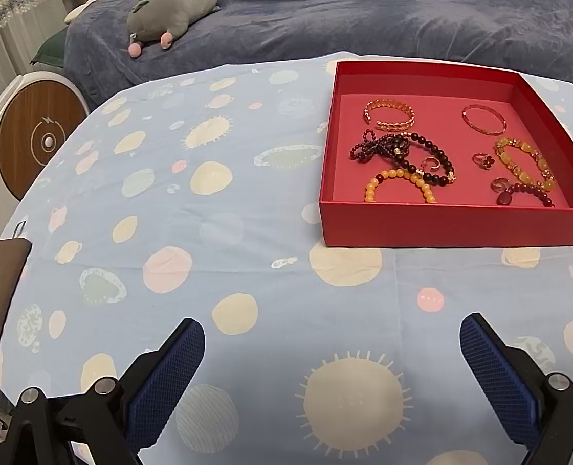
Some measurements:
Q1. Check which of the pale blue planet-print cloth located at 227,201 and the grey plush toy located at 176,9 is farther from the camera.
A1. the grey plush toy

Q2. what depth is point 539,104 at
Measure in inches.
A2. 9.6 in

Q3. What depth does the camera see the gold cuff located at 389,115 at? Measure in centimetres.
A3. 33.1 cm

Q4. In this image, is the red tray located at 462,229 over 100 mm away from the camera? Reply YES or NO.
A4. YES

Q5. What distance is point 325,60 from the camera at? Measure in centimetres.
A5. 45.7 cm

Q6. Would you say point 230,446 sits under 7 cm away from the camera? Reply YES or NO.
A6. NO

